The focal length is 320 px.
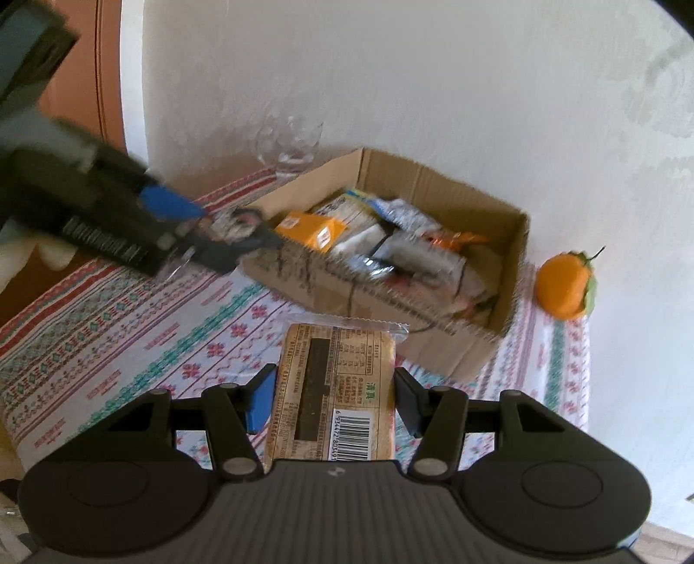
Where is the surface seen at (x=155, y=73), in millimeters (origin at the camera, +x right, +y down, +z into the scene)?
(-473, -587, 597)

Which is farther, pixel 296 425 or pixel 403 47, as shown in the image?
pixel 403 47

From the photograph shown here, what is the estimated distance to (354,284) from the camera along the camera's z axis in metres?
0.243

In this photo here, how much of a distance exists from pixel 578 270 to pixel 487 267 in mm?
119

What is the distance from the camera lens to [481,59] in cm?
29.4

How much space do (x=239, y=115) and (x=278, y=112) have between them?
0.108 meters

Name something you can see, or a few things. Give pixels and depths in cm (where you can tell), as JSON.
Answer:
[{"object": "patterned tablecloth", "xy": [130, 330], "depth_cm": 25.7}, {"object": "orange fruit-shaped ornament", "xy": [564, 286], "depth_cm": 31.1}, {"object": "clear glass", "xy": [295, 148]}, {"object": "barcode", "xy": [351, 437], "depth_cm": 11.4}]

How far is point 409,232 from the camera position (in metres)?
0.325

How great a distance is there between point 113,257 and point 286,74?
0.503 m

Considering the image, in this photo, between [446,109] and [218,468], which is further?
[446,109]

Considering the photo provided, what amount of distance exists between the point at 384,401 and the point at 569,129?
0.400 meters

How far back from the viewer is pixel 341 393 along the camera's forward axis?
12.6 cm

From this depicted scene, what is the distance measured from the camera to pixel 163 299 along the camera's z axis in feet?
0.949

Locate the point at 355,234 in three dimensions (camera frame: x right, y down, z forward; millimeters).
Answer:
(19, -65, 332)

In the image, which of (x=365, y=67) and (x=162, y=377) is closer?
(x=162, y=377)

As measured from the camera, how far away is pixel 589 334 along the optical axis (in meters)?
0.396

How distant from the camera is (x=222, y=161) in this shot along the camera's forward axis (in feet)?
2.127

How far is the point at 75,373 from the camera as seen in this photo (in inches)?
8.34
